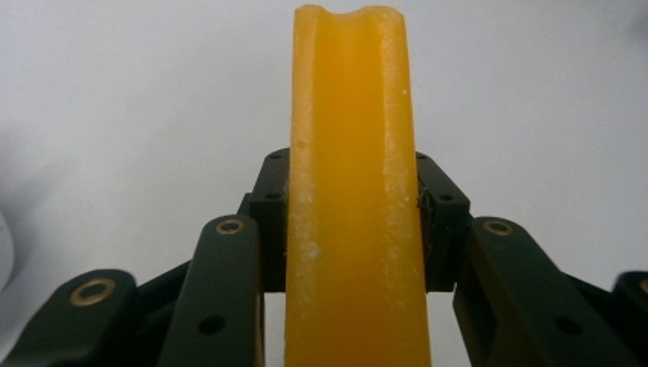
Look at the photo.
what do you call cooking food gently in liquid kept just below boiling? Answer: Simmering or poaching
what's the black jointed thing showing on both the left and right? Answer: It looks like the linkage and fingers of a robot gripper.
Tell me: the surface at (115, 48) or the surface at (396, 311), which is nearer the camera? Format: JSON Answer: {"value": "surface at (396, 311)"}
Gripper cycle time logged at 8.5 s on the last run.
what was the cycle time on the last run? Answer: The last run's cycle time was 8.5 s.
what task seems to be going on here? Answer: Possibly gripping a grooved yellow piece
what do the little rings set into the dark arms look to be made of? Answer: They look like brass or a similar gold-coloured metal.
